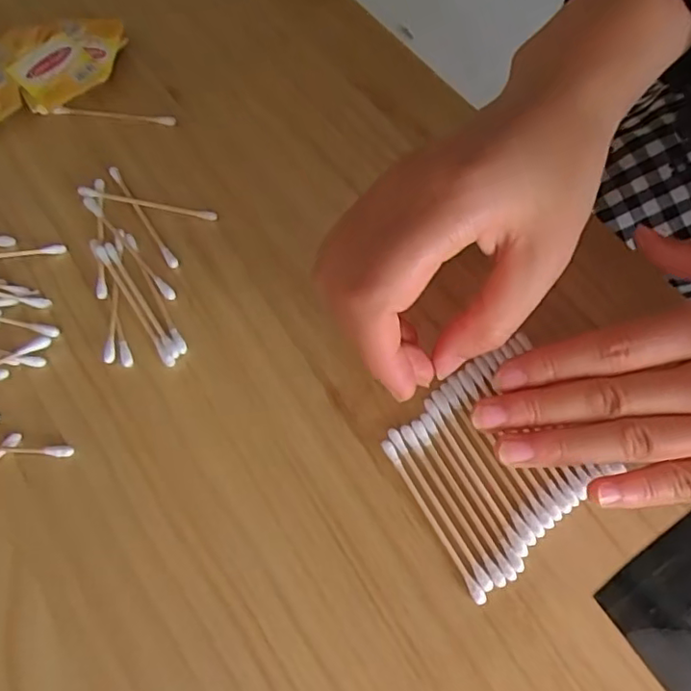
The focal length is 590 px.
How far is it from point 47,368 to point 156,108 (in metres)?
0.158

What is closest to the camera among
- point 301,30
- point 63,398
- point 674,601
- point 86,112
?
point 674,601

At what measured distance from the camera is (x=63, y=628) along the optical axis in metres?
0.225

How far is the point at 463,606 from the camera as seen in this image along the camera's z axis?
225 mm

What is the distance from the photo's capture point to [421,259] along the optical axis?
181 millimetres

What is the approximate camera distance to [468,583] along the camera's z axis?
225 mm

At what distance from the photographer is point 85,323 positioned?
10.88 inches

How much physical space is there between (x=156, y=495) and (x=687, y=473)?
20.6cm

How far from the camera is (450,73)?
139.7cm

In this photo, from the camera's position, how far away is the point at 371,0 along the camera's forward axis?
45.60 inches

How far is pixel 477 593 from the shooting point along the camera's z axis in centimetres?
22.4

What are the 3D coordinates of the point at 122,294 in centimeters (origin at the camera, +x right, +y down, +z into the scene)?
(-10.6, -2.4, 27.8)

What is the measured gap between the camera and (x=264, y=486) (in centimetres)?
24.5

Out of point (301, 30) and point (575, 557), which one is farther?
point (301, 30)

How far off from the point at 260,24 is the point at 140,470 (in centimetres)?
28.3

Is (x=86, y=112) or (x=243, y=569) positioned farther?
(x=86, y=112)

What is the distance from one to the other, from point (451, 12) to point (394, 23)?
0.146m

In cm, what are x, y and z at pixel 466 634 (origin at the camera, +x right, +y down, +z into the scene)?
(4.6, 10.9, 22.1)

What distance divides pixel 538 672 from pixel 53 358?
24.1cm

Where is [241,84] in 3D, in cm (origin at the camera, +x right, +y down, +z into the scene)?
(-6.2, -15.4, 34.6)

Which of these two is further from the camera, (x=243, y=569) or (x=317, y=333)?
(x=317, y=333)

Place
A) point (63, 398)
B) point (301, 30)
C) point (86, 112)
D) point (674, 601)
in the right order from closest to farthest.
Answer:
point (674, 601)
point (63, 398)
point (86, 112)
point (301, 30)

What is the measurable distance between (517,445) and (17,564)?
20.2 centimetres
